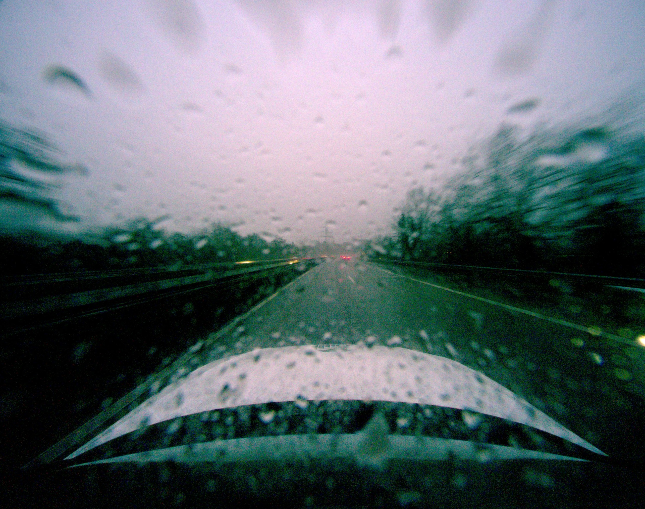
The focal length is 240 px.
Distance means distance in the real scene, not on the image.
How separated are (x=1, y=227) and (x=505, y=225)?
117ft

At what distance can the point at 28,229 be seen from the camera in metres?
17.1

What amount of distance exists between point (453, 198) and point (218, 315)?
794 inches

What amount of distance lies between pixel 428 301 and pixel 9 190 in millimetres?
24381

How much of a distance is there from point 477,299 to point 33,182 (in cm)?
2405

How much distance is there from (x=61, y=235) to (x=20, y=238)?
102 inches

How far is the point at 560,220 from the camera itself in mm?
14066

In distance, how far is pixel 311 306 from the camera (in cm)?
729

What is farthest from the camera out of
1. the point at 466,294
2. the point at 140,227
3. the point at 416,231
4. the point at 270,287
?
the point at 416,231

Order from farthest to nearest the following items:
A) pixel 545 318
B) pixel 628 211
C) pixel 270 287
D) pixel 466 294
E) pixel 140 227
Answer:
pixel 140 227 > pixel 628 211 > pixel 270 287 > pixel 466 294 > pixel 545 318

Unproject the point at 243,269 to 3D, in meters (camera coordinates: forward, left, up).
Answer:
(10.51, 3.62, -0.70)

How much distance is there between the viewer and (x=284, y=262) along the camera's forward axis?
19660 millimetres

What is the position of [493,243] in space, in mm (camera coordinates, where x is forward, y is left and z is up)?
(25689, -17744, 994)

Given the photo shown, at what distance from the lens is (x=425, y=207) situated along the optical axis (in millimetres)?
37393

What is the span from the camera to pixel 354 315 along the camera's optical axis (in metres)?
6.26

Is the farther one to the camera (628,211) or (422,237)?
(422,237)

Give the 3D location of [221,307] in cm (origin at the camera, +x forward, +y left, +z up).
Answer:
(700, 308, -156)

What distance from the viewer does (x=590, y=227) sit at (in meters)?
13.0

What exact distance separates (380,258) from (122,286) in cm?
4771

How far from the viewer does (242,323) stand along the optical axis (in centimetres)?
576

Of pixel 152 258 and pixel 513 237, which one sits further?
pixel 152 258

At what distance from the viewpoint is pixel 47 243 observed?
1773 centimetres

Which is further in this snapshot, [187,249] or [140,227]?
[187,249]
